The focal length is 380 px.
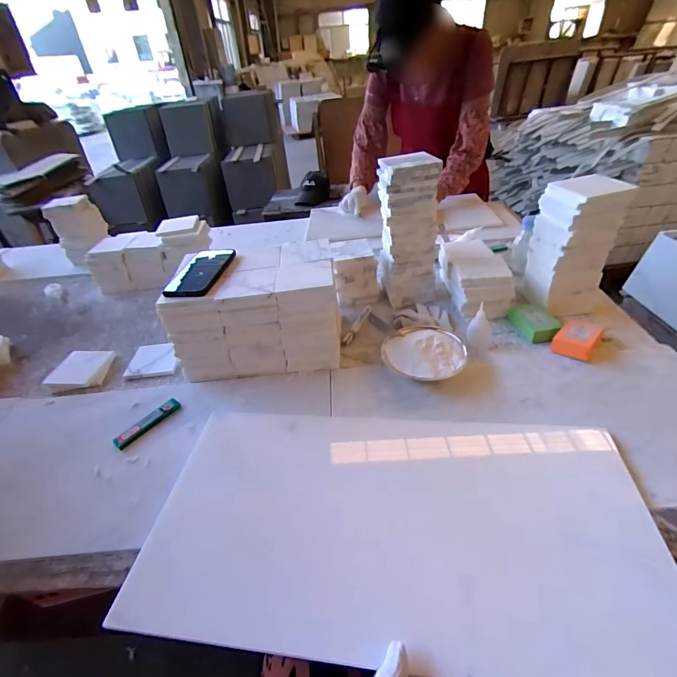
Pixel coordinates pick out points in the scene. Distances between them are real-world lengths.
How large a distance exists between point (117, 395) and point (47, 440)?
0.129m

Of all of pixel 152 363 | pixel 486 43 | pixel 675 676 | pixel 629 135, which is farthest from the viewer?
pixel 629 135

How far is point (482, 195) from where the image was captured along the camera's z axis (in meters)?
1.449

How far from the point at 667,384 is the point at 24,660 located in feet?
5.110

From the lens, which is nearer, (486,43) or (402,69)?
(486,43)

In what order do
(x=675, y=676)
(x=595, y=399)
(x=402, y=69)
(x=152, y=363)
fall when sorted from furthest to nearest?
(x=402, y=69) > (x=152, y=363) > (x=595, y=399) > (x=675, y=676)

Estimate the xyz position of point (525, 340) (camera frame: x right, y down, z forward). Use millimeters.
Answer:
(371, 5, 756)

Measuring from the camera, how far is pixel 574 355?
2.204 feet

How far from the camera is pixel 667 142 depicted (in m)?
1.802

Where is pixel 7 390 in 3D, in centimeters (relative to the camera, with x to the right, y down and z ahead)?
(-69.5, 10.8, 80.0)

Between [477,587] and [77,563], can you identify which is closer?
[477,587]

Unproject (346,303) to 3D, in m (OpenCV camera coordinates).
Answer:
(0.018, -0.083, 0.905)

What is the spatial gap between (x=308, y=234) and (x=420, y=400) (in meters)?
0.812

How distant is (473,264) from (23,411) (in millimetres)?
927

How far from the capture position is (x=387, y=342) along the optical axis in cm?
71.2

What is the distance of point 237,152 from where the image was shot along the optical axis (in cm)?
259.5

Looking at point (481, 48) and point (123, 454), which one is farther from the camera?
point (481, 48)

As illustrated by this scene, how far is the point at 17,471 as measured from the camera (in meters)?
0.622

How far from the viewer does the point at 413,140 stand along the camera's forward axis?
140.6 centimetres

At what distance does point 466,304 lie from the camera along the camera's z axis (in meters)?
0.795

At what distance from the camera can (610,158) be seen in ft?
6.280

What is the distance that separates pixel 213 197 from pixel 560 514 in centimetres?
267.0

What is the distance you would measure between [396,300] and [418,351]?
239 mm
